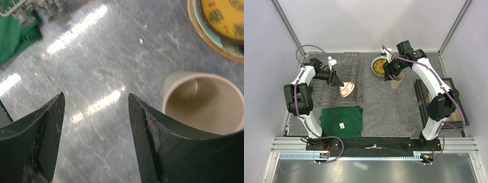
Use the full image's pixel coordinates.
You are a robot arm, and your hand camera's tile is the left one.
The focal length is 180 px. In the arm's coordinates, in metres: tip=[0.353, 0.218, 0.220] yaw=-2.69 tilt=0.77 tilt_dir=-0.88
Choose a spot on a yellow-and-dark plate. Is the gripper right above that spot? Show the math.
Yellow-and-dark plate: pixel (222, 6)
Spot straight below the gripper: (121, 72)
Gap right in the picture ~ 0.157 m
Gap up in the picture ~ 0.107 m
Picture right, in the arm's axes = (cos(yaw), sin(yaw)) = (cos(-2.69), sin(-2.69)) = (-0.900, -0.436)
Picture up, in the arm's axes = (-sin(yaw), cos(yaw)) = (0.436, -0.900)
Move = gap right * picture right + gap up * picture up = 0.157 * (-0.900, -0.436) + 0.107 * (0.436, -0.900) = (-0.095, -0.165) m
Target = tip + move = (0.353, 0.218) + (-0.095, -0.165) = (0.258, 0.053) m
Length of the move = sqrt((-0.095)**2 + (-0.165)**2) = 0.190 m
Lined up (within 0.02 m)? 0.190 >= 0.02, so no
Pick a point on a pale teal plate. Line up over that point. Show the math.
Pale teal plate: pixel (196, 0)
Spot straight below the gripper: (121, 72)
Gap right in the picture ~ 0.117 m
Gap up in the picture ~ 0.115 m
Picture right, in the arm's axes = (cos(yaw), sin(yaw)) = (cos(-2.69), sin(-2.69)) = (-0.900, -0.436)
Picture up, in the arm's axes = (-sin(yaw), cos(yaw)) = (0.436, -0.900)
Move = gap right * picture right + gap up * picture up = 0.117 * (-0.900, -0.436) + 0.115 * (0.436, -0.900) = (-0.055, -0.155) m
Target = tip + move = (0.353, 0.218) + (-0.055, -0.155) = (0.298, 0.063) m
Length of the move = sqrt((-0.055)**2 + (-0.155)**2) = 0.164 m
Lined up already (within 0.02 m)? 0.164 >= 0.02, so no
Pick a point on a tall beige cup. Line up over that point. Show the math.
Tall beige cup: pixel (204, 101)
Spot straight below the gripper: (121, 72)
Gap right in the picture ~ 0.140 m
Gap up in the picture ~ -0.042 m
Picture right, in the arm's axes = (cos(yaw), sin(yaw)) = (cos(-2.69), sin(-2.69)) = (-0.900, -0.436)
Picture up, in the arm's axes = (-sin(yaw), cos(yaw)) = (0.436, -0.900)
Move = gap right * picture right + gap up * picture up = 0.140 * (-0.900, -0.436) + (-0.042) * (0.436, -0.900) = (-0.144, -0.023) m
Target = tip + move = (0.353, 0.218) + (-0.144, -0.023) = (0.209, 0.195) m
Length of the move = sqrt((-0.144)**2 + (-0.023)**2) = 0.146 m
Lined up already (within 0.02 m)? 0.146 >= 0.02, so no
